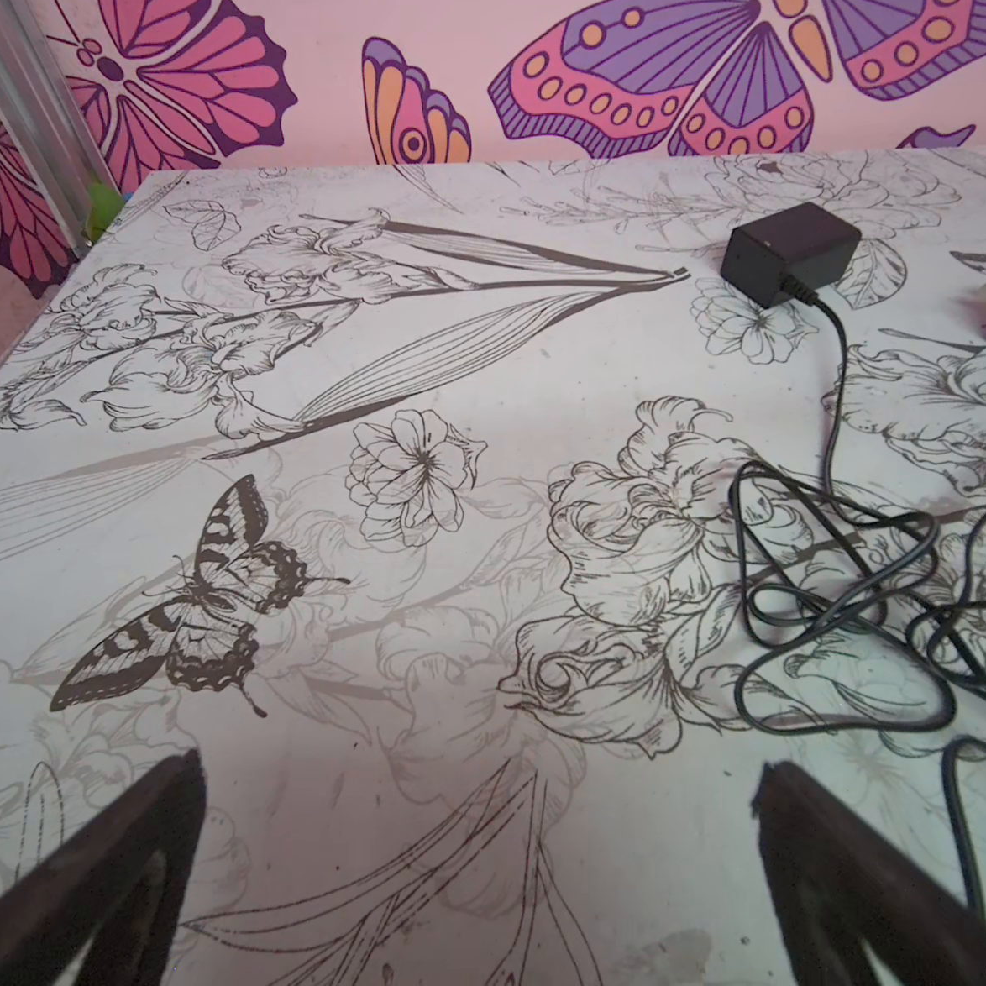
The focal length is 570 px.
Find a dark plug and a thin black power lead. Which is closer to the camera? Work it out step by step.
Dark plug: at (795, 242), depth ≈ 26.3 cm
Thin black power lead: at (857, 610), depth ≈ 17.4 cm
Compare the depths: 17.4 < 26.3
Answer: thin black power lead
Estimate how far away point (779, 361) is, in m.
0.253
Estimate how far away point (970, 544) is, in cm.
19.2
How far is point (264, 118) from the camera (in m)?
0.388
